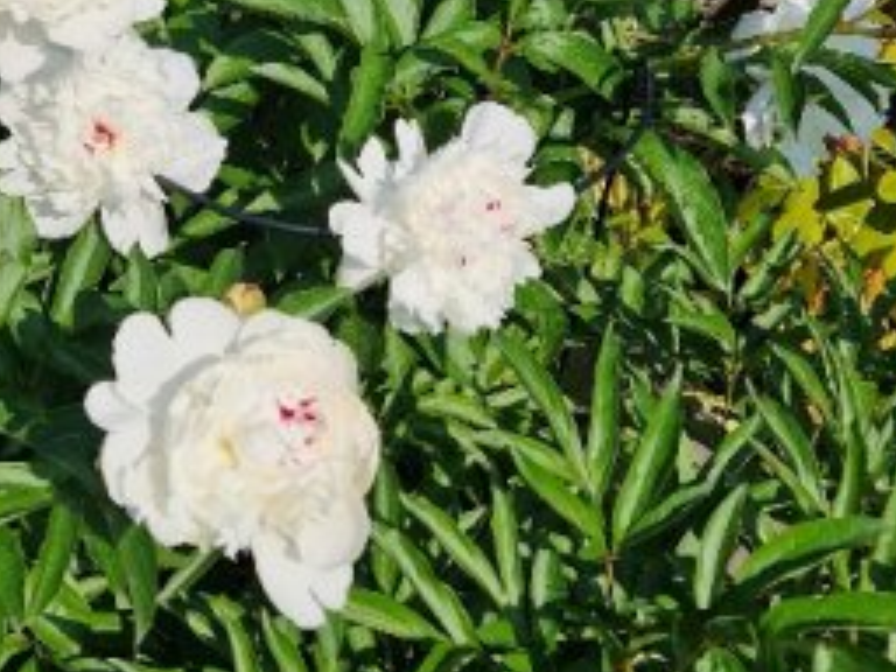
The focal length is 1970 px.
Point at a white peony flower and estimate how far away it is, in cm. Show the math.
Pixel: (243, 446)
Opposite edges: (131, 316), (348, 593)
Size in pixels = sqrt((348 - 131)^2 + (593 - 316)^2) = 352 px
True size ≈ 17.1 cm
Distance from the camera = focal length * true size / size in pixels = 1970 * 17.1 / 352 = 95.7 cm
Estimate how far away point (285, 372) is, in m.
0.954
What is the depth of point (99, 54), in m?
1.089
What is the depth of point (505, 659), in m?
1.122
